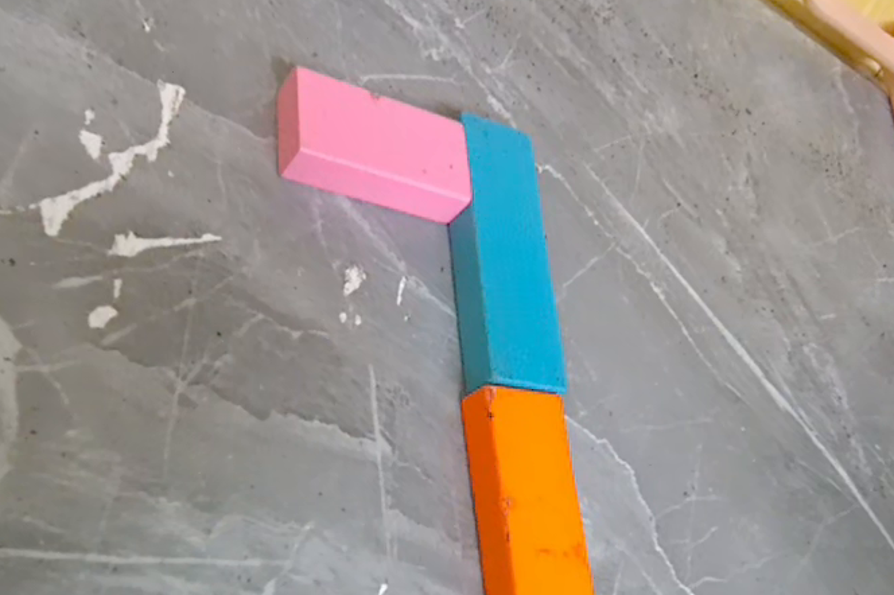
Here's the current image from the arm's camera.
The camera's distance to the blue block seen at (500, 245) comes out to 28.4 centimeters.
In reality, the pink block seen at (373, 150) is 3.1 centimeters wide.
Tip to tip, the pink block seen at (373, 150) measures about 6.3 centimeters.
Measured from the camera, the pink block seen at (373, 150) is 26.7 centimeters away.
